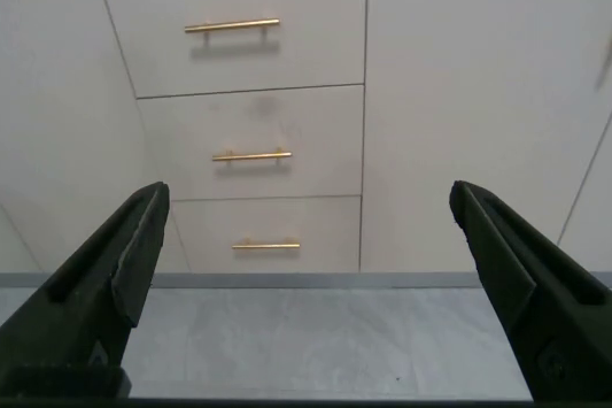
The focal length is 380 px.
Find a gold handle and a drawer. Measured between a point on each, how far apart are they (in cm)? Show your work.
Gold handle: pixel (269, 22), depth ≈ 62.1 cm
Drawer: pixel (304, 52), depth ≈ 65.9 cm
Gap across the image ≈ 7.0 cm
Depth gap = 65.9 − 62.1 = 3.8 cm
Total distance = √(gap across the image² + depth gap²) = √(7.0² + 3.8²) = 8.0 cm
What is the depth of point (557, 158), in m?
0.76
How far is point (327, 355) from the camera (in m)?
0.84
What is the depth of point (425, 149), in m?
0.76
